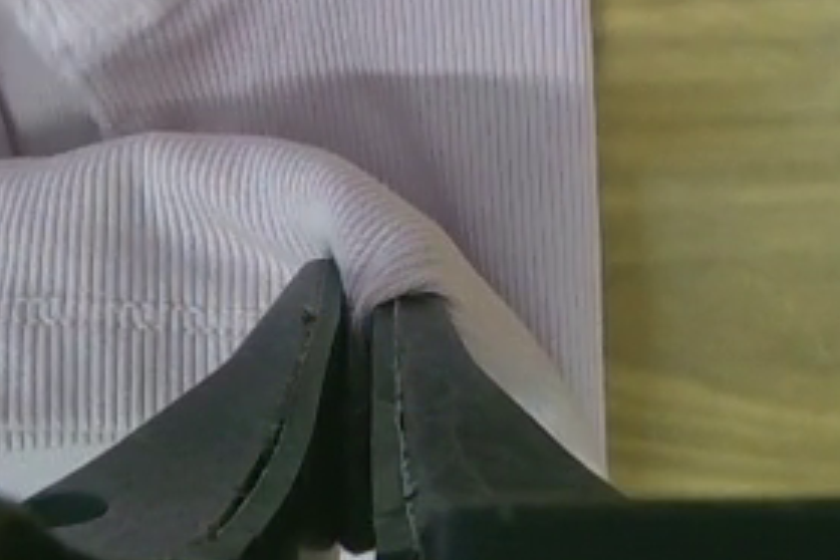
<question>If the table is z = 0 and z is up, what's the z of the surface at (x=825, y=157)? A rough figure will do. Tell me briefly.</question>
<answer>Relative to the table, the height of the surface at (x=825, y=157) is 0 millimeters.</answer>
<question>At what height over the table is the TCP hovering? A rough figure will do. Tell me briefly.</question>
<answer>The fingertips are 55 millimeters off the table.</answer>
